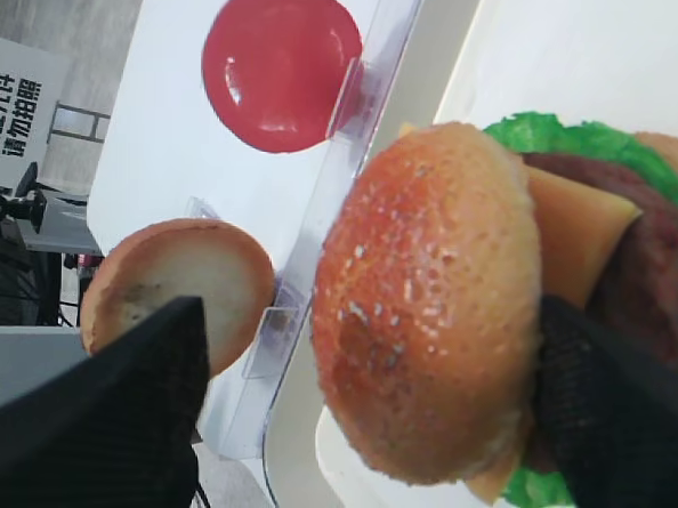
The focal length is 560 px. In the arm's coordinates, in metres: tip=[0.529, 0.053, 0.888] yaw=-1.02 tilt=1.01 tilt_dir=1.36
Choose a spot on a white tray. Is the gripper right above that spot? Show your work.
White tray: at (620, 42)
Going straight down, the gripper lands at: (366, 330)
Gap right in the image ≈ 0.022 m
Gap up in the image ≈ 0.100 m
Image right, in the arm's axes = (cos(yaw), sin(yaw)) = (cos(-1.02), sin(-1.02)) = (0.523, -0.852)
Image up, in the arm's axes = (-sin(yaw), cos(yaw)) = (0.852, 0.523)
Move = gap right · image right + gap up · image up = 0.022 · (0.523, -0.852) + 0.100 · (0.852, 0.523) = (0.097, 0.034) m
Target = tip + move = (0.529, 0.053) + (0.097, 0.034) = (0.626, 0.087) m
Distance to move = √(0.097² + 0.034²) = 0.103 m
Lined up (within 0.02 m)? 0.103 ≥ 0.02, so no
